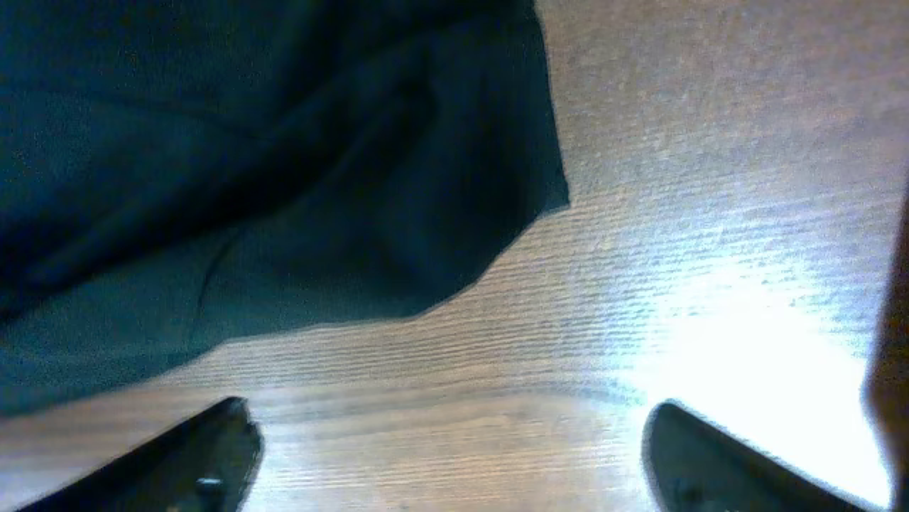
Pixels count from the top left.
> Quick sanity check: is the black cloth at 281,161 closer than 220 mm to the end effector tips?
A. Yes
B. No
A. Yes
